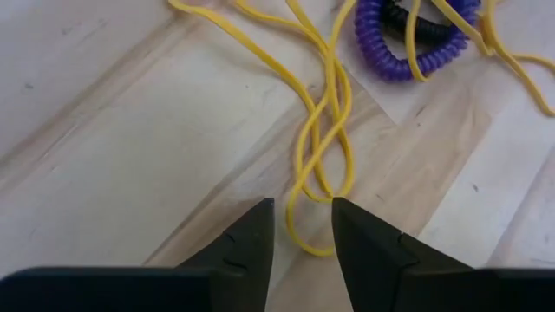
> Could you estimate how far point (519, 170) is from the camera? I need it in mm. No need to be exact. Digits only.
153
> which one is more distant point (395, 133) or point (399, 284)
point (395, 133)
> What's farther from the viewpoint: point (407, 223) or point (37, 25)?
point (407, 223)
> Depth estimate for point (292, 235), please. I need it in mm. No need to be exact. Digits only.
113
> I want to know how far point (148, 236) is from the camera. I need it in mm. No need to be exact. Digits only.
98
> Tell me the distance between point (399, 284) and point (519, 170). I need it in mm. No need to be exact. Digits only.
142
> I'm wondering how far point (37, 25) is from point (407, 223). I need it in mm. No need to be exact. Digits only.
162
